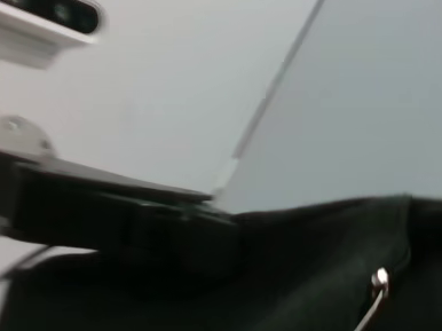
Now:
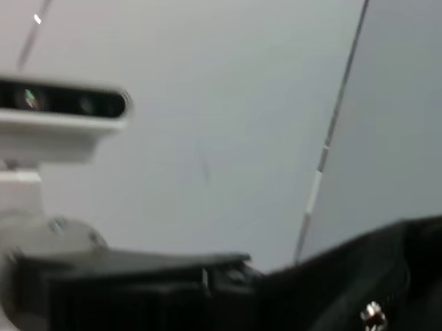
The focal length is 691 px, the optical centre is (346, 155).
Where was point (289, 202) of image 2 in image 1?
[199, 167]
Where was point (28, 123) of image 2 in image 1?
[0, 13]
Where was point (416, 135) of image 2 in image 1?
[341, 133]
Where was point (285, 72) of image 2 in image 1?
[227, 39]
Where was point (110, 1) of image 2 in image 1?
out of view
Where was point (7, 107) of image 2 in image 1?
out of view
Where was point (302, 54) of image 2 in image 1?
[248, 26]
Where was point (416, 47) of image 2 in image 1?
[360, 49]
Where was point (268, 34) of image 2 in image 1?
out of view
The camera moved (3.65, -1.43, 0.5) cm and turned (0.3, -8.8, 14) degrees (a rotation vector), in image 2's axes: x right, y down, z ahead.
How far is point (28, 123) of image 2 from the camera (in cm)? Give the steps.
Match in image 1: (0, 13)
Lens distortion: too large to triangulate
Depth by eye ~ 35.2 cm
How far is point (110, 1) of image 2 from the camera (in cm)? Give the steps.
Match in image 1: out of view, so can't triangulate
Depth by eye ~ 83.9 cm
